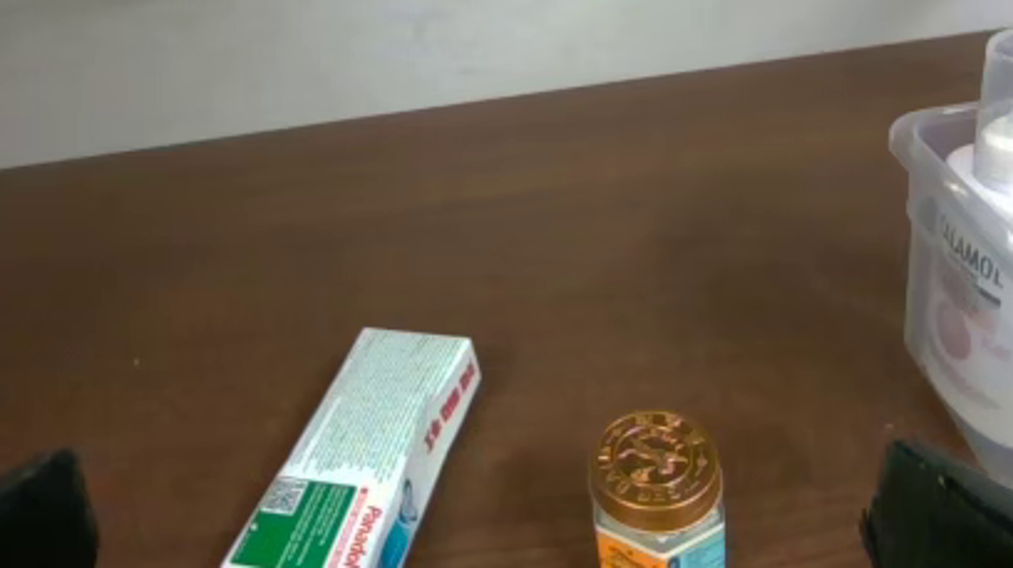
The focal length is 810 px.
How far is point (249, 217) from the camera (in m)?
0.523
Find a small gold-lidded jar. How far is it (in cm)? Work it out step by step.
Pixel: (654, 462)
Edges: (593, 514), (720, 507)
Span in pixels = √((720 - 593)² + (514 - 507)²) = 127 px
Real span ≈ 3.7 cm
Depth = focal length × real span / span in pixels = 810 × 3.7 / 127 = 23.6 cm
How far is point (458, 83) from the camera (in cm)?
62.3
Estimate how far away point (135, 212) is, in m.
0.555
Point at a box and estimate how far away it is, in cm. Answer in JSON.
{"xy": [314, 564], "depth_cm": 25.1}
